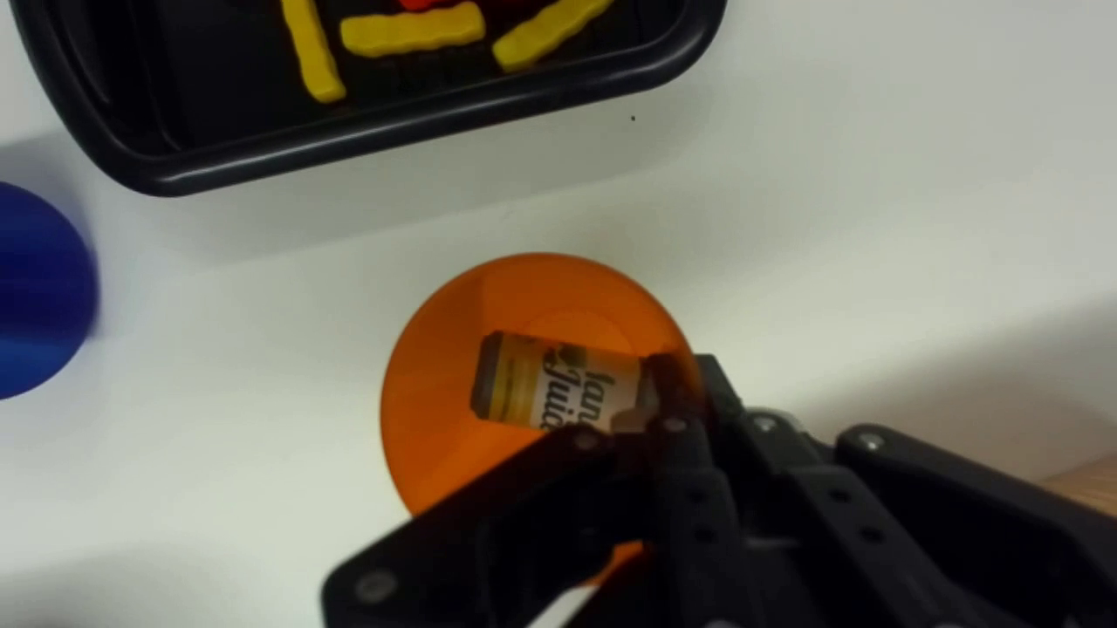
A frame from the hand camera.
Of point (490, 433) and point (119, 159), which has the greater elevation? Point (490, 433)
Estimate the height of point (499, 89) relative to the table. 2.9 cm
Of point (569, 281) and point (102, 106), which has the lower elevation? Point (102, 106)
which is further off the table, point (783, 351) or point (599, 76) Point (599, 76)
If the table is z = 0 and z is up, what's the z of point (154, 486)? 0.0 cm
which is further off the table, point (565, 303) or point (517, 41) Point (565, 303)
